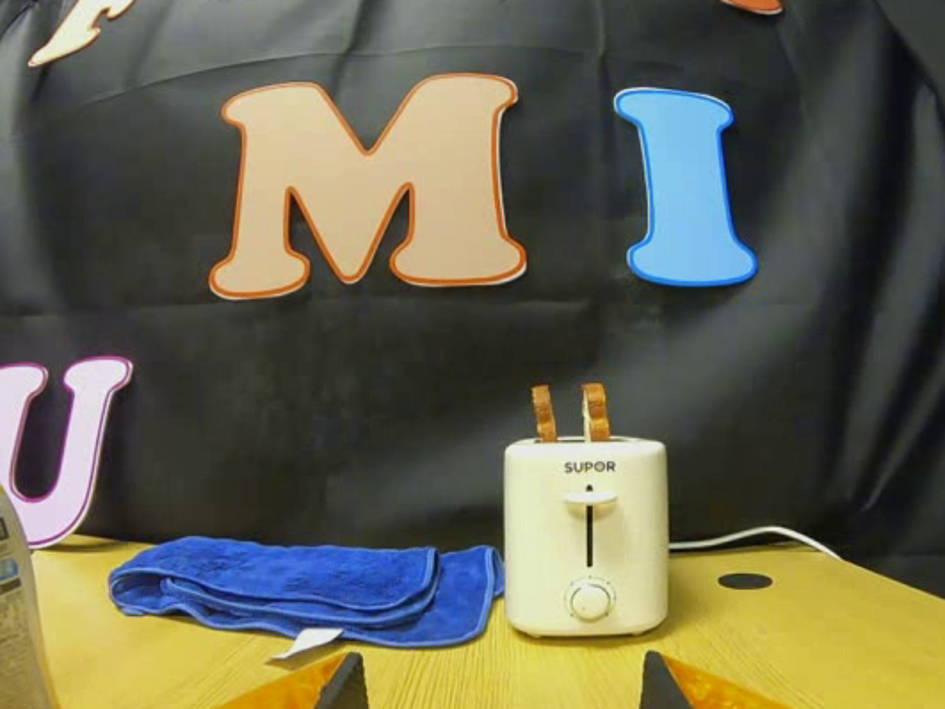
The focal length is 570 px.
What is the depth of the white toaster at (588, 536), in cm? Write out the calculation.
True size ≈ 12.5 cm
Edge pixels: (504, 536), (666, 536)
Apparent size = 666 - 504 = 162 px
Depth = focal length * true size / apparent size = 570 * 12.5 / 162 = 44.0 cm
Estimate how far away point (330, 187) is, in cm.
60.3
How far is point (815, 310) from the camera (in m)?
0.652
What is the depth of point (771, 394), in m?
0.665
